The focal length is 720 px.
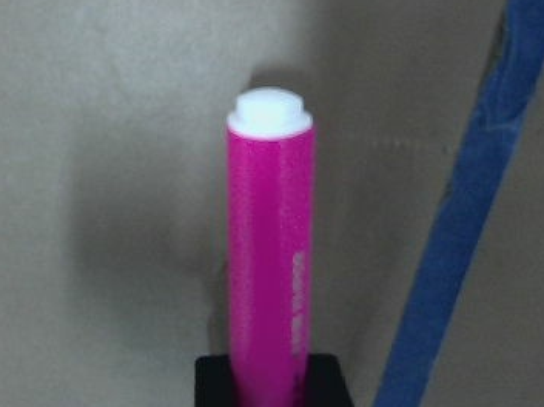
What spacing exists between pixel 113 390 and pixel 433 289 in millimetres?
75

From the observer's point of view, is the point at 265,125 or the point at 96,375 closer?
the point at 265,125

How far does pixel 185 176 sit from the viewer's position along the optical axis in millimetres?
145

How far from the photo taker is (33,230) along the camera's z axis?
0.492 feet

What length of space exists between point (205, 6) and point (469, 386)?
0.331 feet

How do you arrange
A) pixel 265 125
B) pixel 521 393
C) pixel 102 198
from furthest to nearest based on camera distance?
pixel 521 393, pixel 102 198, pixel 265 125

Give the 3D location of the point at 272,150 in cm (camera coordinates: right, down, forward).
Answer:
(0.0, -0.9, 12.7)

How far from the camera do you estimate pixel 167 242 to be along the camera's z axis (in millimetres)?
151

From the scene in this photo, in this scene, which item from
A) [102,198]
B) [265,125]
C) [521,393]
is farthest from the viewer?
[521,393]

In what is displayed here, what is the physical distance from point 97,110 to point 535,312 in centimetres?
10.0

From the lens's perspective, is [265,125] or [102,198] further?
[102,198]

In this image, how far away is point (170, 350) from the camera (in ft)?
0.533

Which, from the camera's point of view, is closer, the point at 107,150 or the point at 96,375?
the point at 107,150

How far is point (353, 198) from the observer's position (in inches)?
5.80

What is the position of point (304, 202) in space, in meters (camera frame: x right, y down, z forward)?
(0.006, 0.000, 0.133)

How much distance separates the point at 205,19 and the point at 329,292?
6.4 centimetres

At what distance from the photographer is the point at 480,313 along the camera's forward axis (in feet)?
0.522

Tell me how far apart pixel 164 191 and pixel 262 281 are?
0.092 feet

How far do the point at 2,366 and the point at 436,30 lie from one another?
11.9cm

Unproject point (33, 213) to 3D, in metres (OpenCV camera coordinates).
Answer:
(-0.050, 0.002, 0.148)

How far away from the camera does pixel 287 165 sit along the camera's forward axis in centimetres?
12.8

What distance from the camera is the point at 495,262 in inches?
6.05

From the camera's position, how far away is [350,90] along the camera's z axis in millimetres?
138
